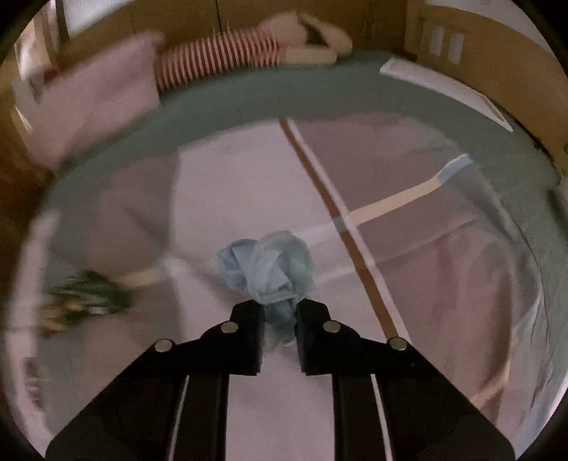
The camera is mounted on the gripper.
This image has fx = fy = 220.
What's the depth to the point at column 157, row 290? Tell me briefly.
Roughly 15.3 centimetres from the viewpoint.
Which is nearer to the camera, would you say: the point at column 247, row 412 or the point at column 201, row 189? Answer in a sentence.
The nearer one is the point at column 247, row 412.
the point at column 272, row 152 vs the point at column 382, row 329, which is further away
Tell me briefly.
Looks like the point at column 272, row 152.
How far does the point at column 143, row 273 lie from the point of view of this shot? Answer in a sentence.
It's roughly 16.2 centimetres from the lens.
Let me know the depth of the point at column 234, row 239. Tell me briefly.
17.6 centimetres, roughly.
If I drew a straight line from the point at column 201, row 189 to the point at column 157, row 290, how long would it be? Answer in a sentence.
That's roughly 11.1 centimetres.
